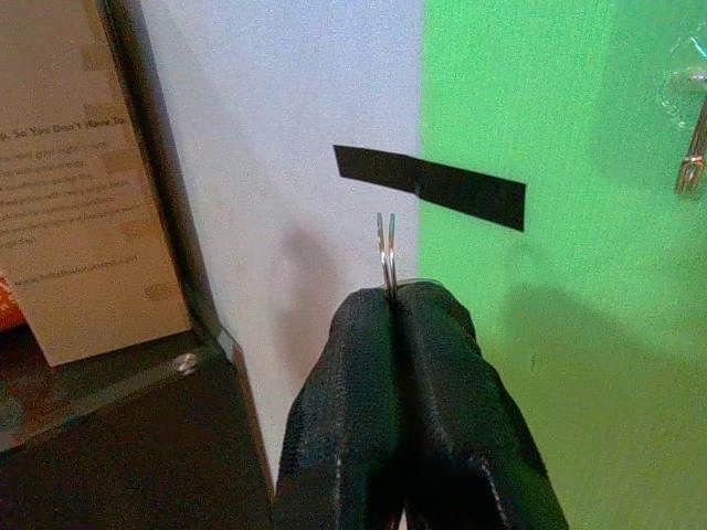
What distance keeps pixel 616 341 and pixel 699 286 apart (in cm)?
3.1

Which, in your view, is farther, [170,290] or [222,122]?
[170,290]

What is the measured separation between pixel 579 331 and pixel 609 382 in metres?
0.018

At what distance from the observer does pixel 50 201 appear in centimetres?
45.1

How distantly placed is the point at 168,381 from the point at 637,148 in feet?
1.635

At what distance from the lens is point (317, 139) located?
25.3cm

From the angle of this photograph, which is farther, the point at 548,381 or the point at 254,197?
the point at 254,197

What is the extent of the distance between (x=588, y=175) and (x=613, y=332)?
0.050 meters

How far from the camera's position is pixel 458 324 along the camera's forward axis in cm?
8.1

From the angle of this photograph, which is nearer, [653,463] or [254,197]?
[653,463]

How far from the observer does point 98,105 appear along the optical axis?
0.437 m

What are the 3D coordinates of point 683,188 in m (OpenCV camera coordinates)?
(0.084, -0.019, 0.111)

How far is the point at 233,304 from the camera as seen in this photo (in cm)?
51.3

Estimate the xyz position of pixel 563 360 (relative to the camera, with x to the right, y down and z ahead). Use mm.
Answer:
(76, 35, 157)

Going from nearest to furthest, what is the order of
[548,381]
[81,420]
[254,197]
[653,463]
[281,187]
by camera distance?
1. [653,463]
2. [548,381]
3. [281,187]
4. [254,197]
5. [81,420]

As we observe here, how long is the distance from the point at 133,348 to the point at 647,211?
55.7 cm

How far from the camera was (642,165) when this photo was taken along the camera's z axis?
0.117 metres

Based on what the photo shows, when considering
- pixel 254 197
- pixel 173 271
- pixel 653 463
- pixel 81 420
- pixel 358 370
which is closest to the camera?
pixel 358 370

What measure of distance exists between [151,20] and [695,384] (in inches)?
19.54

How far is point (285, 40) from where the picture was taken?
0.248 meters

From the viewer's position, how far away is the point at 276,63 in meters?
0.265

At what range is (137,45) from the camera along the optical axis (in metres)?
0.489

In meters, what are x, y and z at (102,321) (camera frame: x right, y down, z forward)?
(-0.288, 0.069, 0.514)
